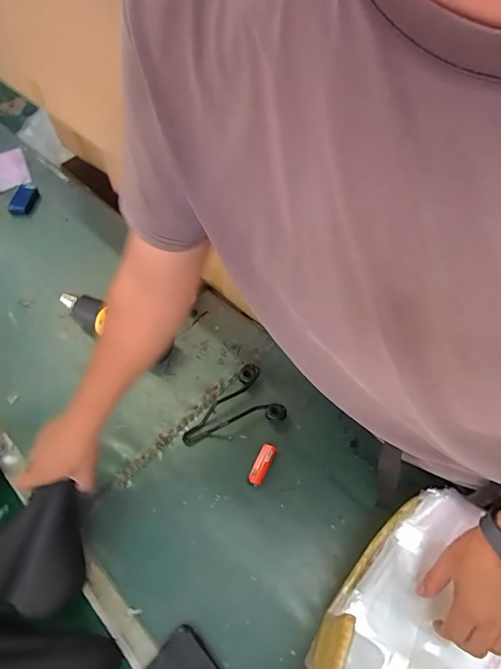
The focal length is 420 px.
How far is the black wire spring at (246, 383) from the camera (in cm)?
76.5
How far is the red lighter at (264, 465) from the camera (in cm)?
72.4
